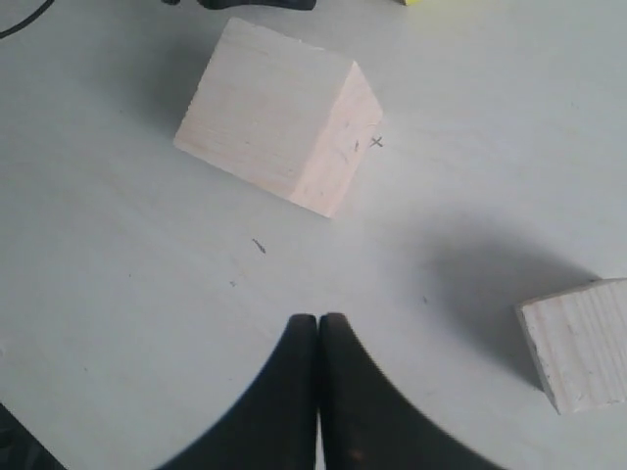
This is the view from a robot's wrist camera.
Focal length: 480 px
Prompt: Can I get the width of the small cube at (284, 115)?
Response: 106 millimetres

